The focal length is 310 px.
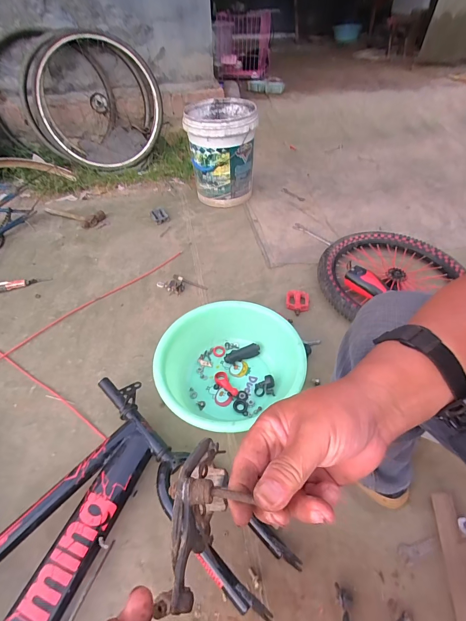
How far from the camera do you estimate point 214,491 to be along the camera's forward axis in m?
0.218

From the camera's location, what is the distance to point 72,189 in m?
1.558

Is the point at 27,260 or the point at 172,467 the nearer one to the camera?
the point at 172,467

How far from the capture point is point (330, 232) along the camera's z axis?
50.18 inches

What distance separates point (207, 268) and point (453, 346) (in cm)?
92.2

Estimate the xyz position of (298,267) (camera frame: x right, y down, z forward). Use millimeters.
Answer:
(240, -158, 1137)

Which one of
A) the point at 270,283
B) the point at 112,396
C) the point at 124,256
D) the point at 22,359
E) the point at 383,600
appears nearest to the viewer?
the point at 383,600

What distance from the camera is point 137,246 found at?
1240 millimetres

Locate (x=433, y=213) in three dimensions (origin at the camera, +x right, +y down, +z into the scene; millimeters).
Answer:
(812, -393, 1263)

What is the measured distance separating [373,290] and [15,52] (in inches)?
80.39

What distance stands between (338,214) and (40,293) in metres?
1.198

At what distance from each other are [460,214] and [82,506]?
156.5cm

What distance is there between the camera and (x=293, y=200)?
1438 millimetres

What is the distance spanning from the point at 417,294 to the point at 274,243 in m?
0.926

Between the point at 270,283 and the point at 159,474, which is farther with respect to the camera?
the point at 270,283

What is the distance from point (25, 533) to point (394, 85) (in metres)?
2.494

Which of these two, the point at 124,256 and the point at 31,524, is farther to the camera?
the point at 124,256

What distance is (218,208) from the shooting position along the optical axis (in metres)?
1.456

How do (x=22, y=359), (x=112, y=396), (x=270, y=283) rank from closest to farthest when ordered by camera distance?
(x=112, y=396)
(x=22, y=359)
(x=270, y=283)

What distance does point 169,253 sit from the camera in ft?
4.010

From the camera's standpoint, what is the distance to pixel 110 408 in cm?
77.5

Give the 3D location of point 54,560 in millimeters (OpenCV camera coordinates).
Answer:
(-302, 422, 526)

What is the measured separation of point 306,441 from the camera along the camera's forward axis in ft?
0.708
